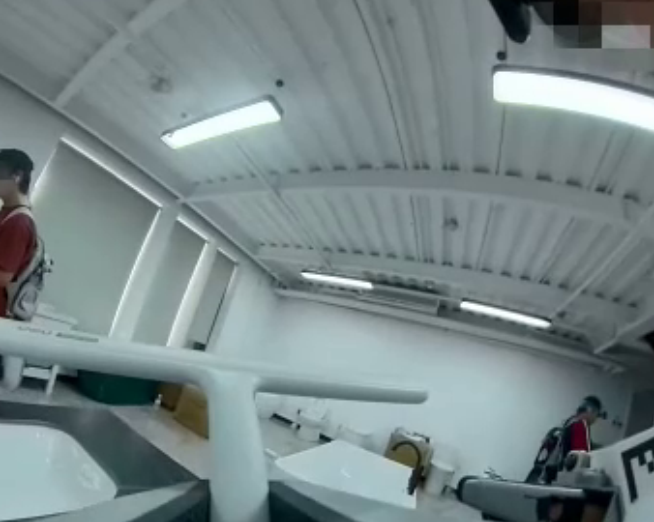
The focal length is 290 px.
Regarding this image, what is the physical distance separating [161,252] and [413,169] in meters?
3.154

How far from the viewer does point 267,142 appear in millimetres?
2722

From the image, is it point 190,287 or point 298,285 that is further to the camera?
point 298,285

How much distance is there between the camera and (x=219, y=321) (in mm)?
4553

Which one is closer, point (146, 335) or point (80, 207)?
point (80, 207)

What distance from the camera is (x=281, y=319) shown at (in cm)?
565.0

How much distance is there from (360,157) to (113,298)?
3.218 metres

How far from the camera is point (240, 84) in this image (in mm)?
2126

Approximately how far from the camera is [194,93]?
224.6 centimetres

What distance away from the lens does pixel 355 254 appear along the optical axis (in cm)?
445.0

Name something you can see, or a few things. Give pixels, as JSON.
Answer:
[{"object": "blade", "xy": [178, 366]}]

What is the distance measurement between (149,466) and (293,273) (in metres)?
4.808

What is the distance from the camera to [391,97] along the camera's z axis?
2041 mm

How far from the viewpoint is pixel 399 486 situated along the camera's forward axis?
1650 mm

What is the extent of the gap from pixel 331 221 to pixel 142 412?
10.548ft

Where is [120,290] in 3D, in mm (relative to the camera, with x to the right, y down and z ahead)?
(-2581, 272, 3111)

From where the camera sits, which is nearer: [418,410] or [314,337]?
[418,410]

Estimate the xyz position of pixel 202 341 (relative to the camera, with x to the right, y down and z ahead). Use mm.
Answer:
(-2025, 1282, 4371)
